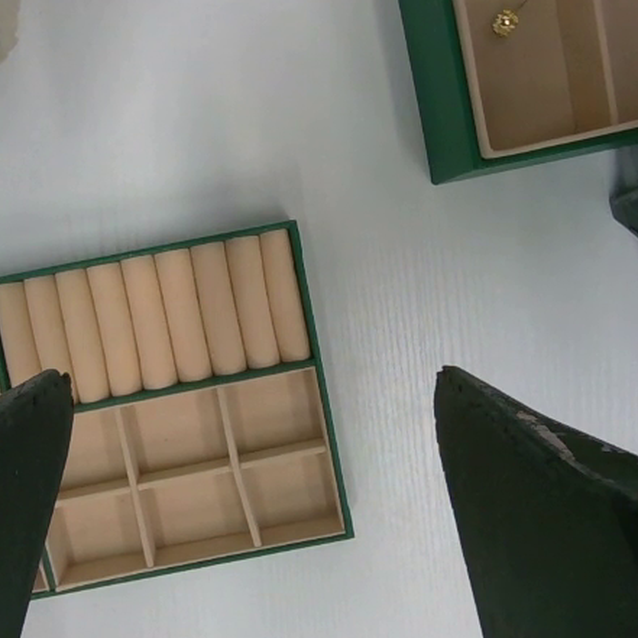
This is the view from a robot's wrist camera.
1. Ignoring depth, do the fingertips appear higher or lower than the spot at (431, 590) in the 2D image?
higher
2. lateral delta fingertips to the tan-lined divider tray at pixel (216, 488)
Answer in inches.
left: 0.7 inches
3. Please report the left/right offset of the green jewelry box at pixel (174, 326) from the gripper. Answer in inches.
left: 1.4 inches
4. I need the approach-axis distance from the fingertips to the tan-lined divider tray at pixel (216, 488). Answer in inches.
approximately 1.9 inches
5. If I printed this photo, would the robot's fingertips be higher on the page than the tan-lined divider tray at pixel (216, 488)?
yes
